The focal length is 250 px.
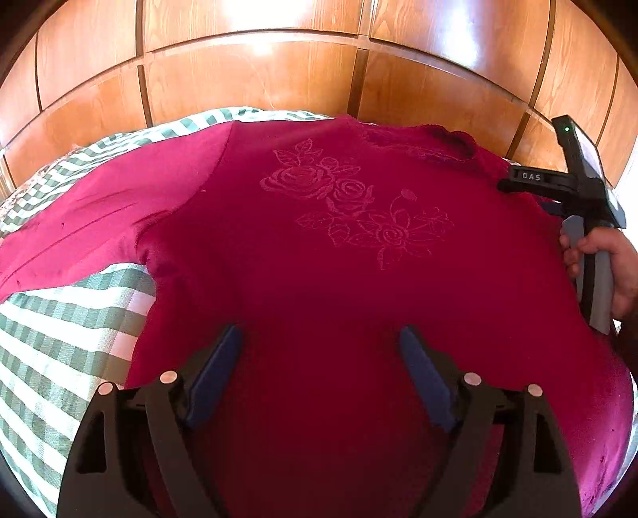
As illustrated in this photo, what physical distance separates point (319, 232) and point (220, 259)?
5.5cm

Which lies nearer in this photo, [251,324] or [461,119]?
[251,324]

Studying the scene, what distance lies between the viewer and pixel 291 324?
0.346 ft

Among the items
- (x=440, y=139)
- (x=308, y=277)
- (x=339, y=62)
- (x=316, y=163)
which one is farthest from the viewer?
(x=339, y=62)

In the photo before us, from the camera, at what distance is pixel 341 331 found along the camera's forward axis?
10.4cm

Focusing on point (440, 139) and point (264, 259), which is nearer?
point (264, 259)

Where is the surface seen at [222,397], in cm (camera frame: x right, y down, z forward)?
(-3.7, 5.2, 8.0)

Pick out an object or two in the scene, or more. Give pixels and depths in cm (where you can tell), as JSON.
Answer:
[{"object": "glossy wooden panelled headboard", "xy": [278, 72], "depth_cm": 30.6}, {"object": "green-and-white checked bedspread", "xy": [59, 331]}]

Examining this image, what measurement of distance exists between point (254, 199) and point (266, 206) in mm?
10

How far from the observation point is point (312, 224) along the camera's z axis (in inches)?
5.32

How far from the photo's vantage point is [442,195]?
0.530 feet

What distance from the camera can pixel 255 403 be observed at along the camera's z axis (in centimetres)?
8.0

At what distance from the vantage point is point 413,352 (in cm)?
8.7

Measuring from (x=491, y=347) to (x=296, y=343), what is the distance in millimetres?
102

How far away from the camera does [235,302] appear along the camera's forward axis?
0.11m

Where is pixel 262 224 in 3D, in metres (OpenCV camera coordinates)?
(-0.030, -0.022, 0.133)

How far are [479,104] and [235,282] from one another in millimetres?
510

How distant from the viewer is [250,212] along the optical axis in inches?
5.41
